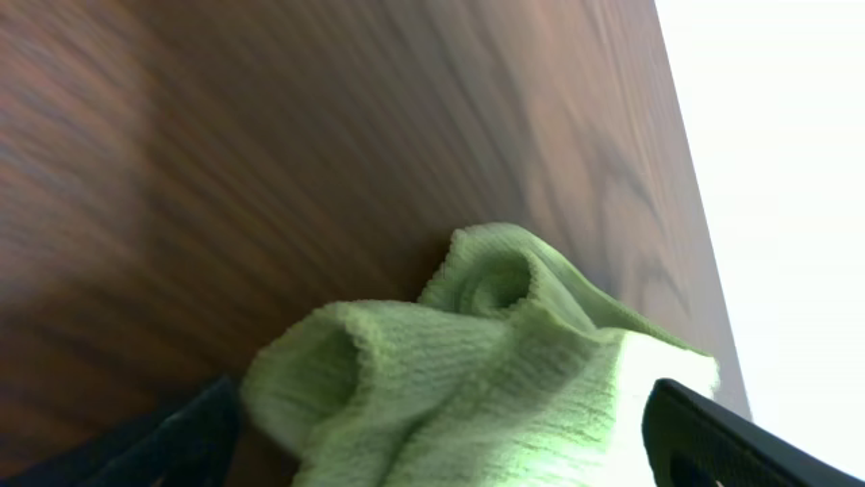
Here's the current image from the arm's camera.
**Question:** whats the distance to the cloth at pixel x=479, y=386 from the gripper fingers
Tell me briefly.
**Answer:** The gap from the gripper tips to the cloth at pixel x=479, y=386 is around 0.015 m.

